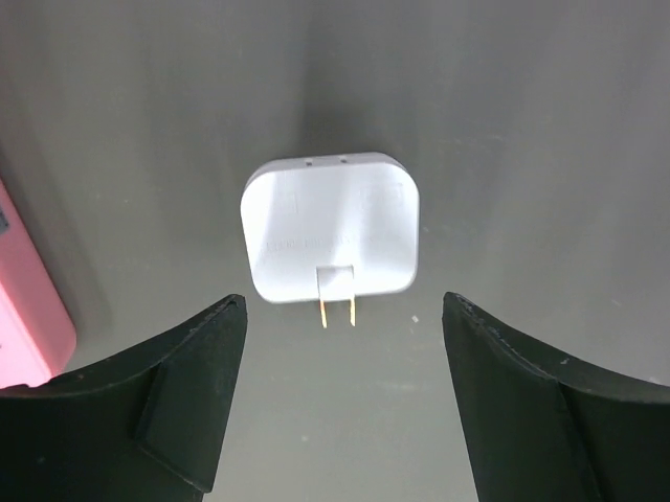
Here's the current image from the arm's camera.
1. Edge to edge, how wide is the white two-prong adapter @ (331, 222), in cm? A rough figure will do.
6 centimeters
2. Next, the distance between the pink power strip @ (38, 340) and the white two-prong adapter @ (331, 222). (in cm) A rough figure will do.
12 centimeters
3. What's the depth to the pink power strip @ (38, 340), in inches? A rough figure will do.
6 inches
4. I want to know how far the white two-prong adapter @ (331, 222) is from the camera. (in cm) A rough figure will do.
15 centimeters
